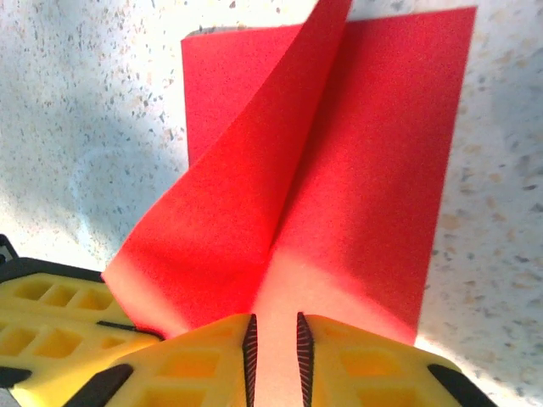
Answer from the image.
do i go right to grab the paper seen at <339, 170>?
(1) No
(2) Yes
2

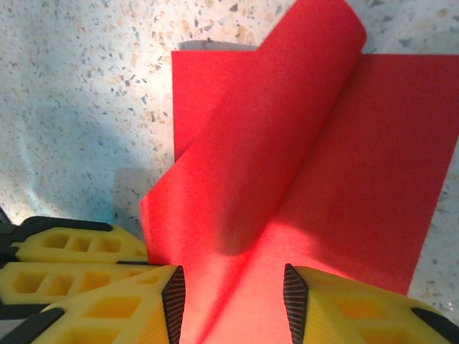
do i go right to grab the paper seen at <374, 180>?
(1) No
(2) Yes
2

